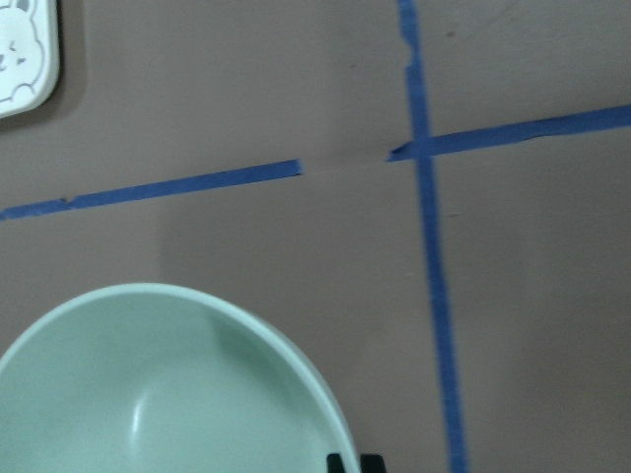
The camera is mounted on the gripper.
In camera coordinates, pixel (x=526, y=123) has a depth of 226 mm.
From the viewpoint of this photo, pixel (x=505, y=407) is 229 mm away.
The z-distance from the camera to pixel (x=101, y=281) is 329 mm.
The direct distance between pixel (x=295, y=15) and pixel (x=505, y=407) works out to 248 mm.
